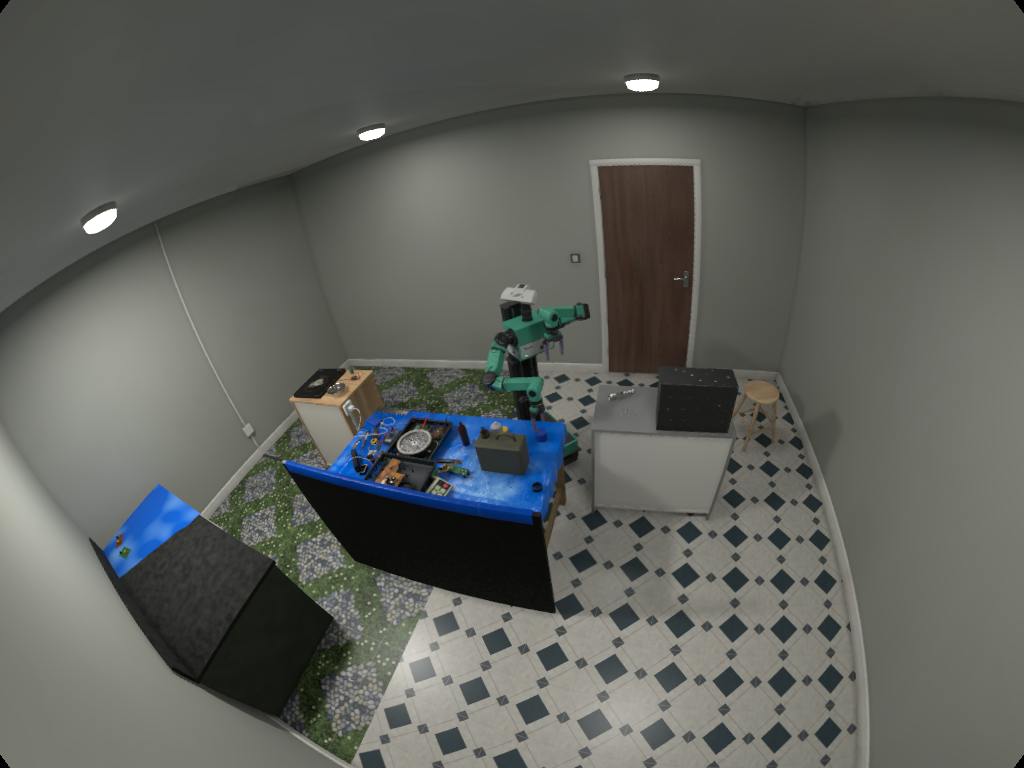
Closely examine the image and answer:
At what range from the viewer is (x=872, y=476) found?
144.5 cm

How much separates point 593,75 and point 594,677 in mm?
3262

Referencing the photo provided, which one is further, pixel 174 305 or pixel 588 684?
pixel 174 305

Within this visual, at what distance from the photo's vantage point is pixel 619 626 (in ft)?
5.667

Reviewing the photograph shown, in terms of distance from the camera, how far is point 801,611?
146.2 cm

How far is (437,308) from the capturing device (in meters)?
3.910

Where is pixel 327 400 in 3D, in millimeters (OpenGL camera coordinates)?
(-1356, -121, -2577)

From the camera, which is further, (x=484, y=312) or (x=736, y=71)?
(x=484, y=312)

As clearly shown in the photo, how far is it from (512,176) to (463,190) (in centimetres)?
47.6

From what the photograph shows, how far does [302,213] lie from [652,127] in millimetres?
3740

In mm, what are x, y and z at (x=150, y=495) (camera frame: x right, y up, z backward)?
(-2931, -904, -2002)

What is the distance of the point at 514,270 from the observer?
3431mm

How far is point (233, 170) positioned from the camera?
184.6 cm

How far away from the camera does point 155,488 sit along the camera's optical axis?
6.788 feet

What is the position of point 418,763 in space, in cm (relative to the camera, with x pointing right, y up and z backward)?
(-46.2, -187.5, -117.1)

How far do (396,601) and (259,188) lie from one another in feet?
13.315

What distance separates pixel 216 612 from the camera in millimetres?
1257

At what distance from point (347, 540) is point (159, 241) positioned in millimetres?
2955

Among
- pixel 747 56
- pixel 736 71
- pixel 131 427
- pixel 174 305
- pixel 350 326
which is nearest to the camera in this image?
pixel 747 56

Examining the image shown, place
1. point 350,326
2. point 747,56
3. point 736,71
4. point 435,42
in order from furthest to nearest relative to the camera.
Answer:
point 350,326
point 736,71
point 747,56
point 435,42

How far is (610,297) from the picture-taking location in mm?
3317

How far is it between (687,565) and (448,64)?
2853 millimetres

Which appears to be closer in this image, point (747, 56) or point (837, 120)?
point (747, 56)
